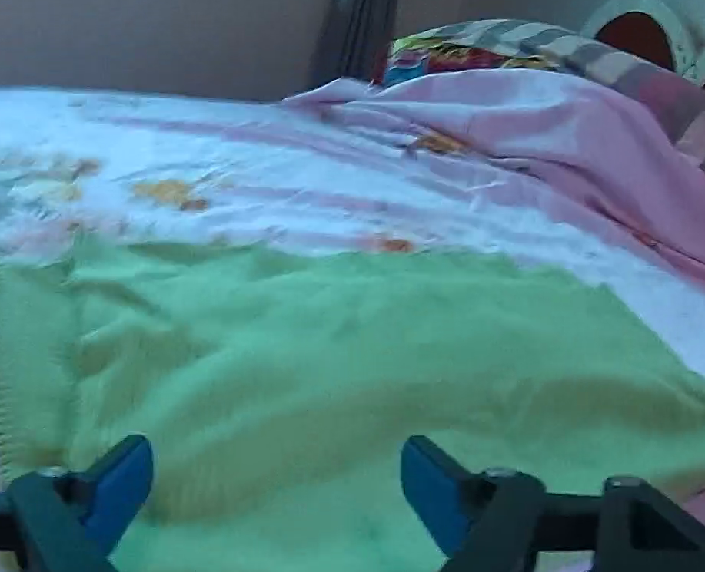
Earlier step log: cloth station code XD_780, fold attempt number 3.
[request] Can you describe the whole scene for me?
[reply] A wrinkled green cloth is laid out on a bed covered with a pale, floral-patterned sheet, and dark gripper jaws with blue inner faces reach in from the bottom. Pink fabric is bunched up toward the right, with a striped or checked pillow and something colorful behind it. A plain wall and a dark hanging fabric are in the background.
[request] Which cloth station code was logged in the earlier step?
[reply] XD_780
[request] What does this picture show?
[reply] A green cloth lies spread on a bed with a floral sheet, with a gripper's jaws at the bottom edge of the view.
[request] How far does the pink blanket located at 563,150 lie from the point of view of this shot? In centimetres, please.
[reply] 76.4
